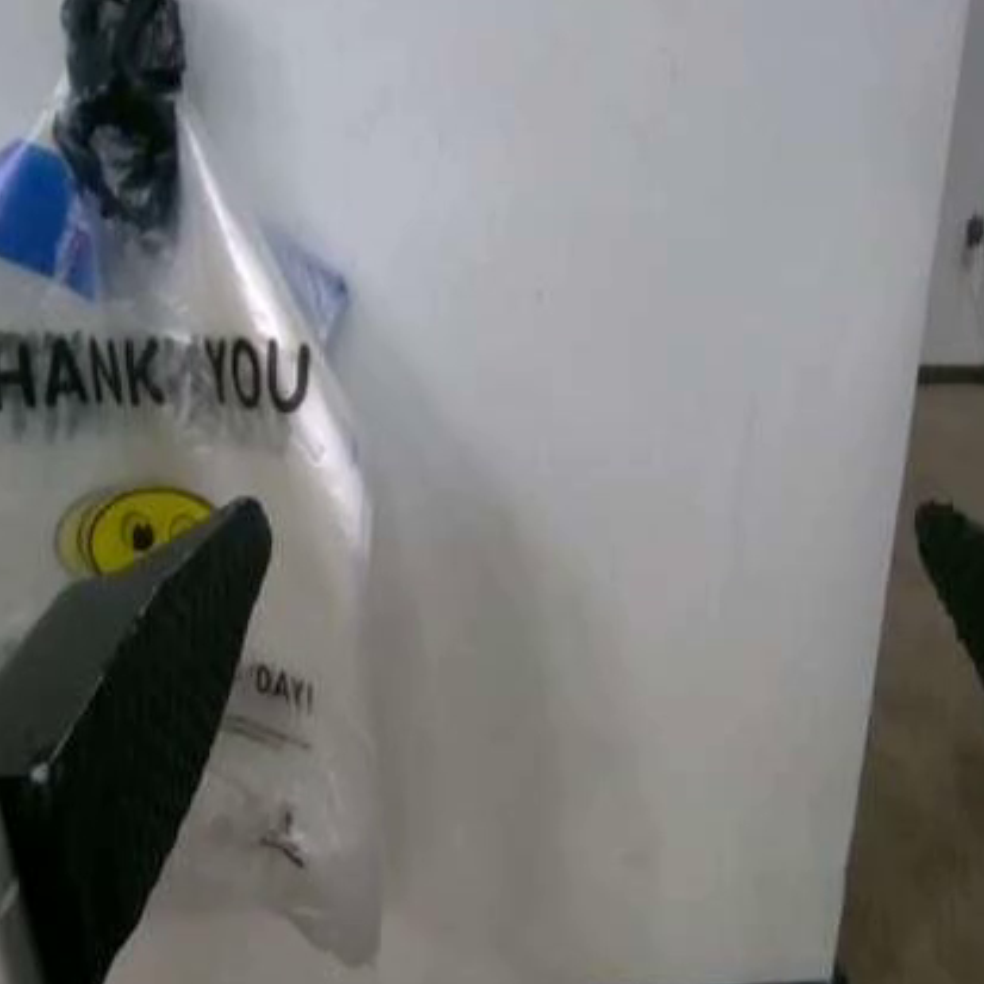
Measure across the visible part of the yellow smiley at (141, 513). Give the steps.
True size ≈ 8.7 cm
Edge pixels: (61, 554), (186, 491)
Apparent size = √((186 − 61)² + (554 − 491)²) = 140 px
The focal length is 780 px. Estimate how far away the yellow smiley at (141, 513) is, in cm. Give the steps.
Depth = focal length × true size ÷ apparent size = 780 × 8.7 ÷ 140 = 48.5 cm
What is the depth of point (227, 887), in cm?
58.3
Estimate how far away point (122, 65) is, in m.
0.411
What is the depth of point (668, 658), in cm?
56.8
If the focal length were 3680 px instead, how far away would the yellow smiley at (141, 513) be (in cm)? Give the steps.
Depth = focal length × true size ÷ apparent size = 3680 × 8.7 ÷ 140 = 228.7 cm
